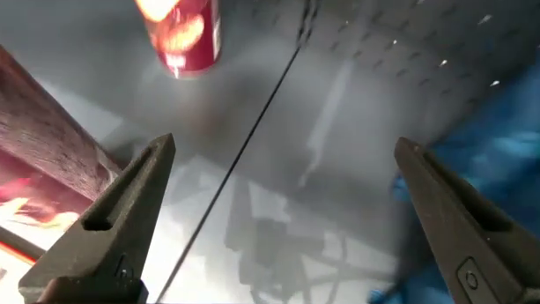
(1) Say whether point (314, 141) is located less than 20 centimetres from the camera that shot this. Write 1 for yes and 0 for no.
Solution: 0
(2) What's the distance from my viewpoint to point (110, 202)?
Solution: 8.4 centimetres
(3) Is point (189, 107) out past 70 centimetres from the camera? Write 1 for yes and 0 for no.
Solution: 0
(4) How far from the camera would you say point (236, 211) is?
Solution: 25.1 centimetres
(5) Is point (509, 115) at less than 25 centimetres from the camera? Write 1 for yes and 0 for no.
Solution: 1
